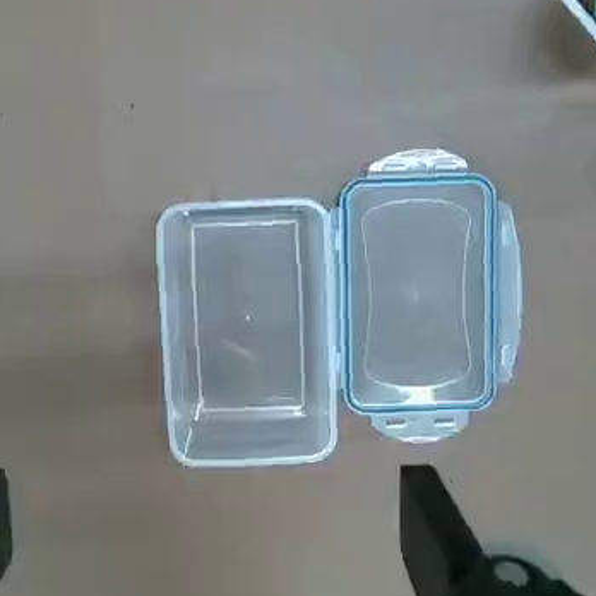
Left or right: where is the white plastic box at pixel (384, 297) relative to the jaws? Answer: right
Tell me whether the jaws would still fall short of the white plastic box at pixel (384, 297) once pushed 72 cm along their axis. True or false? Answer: false
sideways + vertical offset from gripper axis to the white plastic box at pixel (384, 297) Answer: right by 12.3 cm, down by 4.1 cm
